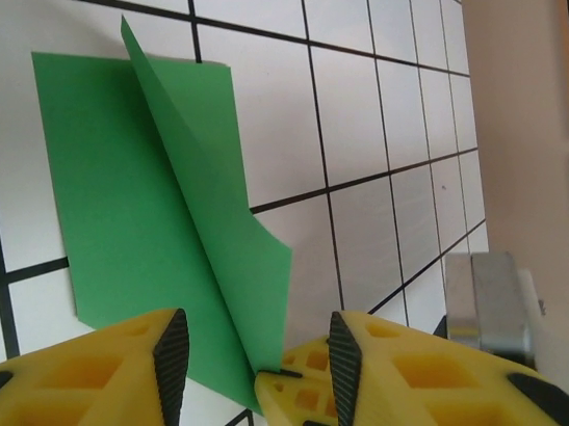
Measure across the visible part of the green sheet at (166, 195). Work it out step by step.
Real size ≈ 15.3 cm
Endpoints: (138, 47), (203, 383)
Size in the image = √((203 - 138)² + (383 - 47)²) = 342 px
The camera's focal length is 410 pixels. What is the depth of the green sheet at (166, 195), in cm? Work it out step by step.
Distance = focal length · real size / size in the image = 410 · 15.3 / 342 = 18.3 cm
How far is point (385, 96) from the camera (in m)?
0.356
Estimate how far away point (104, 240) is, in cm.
16.0
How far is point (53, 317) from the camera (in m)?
0.144
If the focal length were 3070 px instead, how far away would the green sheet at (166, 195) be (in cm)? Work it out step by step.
Distance = focal length · real size / size in the image = 3070 · 15.3 / 342 = 137.3 cm
